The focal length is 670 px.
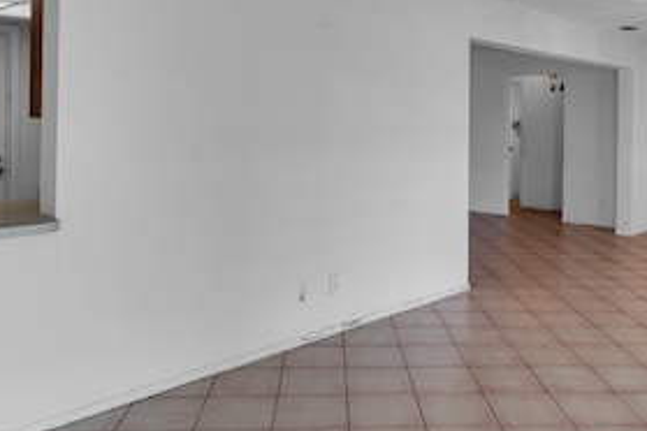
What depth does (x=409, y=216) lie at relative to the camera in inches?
191

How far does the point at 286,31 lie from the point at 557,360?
2.47m

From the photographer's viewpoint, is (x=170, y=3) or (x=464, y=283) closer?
(x=170, y=3)

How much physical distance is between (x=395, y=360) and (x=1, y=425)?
6.47 ft

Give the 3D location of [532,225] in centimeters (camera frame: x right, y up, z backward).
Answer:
(278, -11, -881)

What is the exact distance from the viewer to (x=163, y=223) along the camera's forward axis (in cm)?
344

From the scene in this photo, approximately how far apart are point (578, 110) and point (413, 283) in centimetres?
494

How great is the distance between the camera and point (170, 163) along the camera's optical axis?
3.42 m

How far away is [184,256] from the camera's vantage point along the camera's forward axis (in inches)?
140

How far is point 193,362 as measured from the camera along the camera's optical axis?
368 centimetres

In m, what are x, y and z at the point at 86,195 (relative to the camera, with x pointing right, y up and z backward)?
(-1.07, 0.11, -3.16)

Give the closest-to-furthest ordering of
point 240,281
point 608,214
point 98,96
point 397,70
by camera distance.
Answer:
point 98,96 → point 240,281 → point 397,70 → point 608,214

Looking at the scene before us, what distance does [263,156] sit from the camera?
12.5 feet

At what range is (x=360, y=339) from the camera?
14.2ft

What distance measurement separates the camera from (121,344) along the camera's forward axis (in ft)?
11.1

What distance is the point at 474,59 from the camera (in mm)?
9496

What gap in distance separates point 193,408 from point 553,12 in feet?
15.4

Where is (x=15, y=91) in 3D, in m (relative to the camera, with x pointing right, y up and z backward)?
(-3.09, 1.28, -6.89)

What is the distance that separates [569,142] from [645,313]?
14.5ft

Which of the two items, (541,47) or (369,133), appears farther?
(541,47)

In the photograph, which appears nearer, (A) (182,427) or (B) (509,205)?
(A) (182,427)

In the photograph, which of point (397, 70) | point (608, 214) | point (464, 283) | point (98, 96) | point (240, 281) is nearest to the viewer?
point (98, 96)

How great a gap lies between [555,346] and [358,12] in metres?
2.43
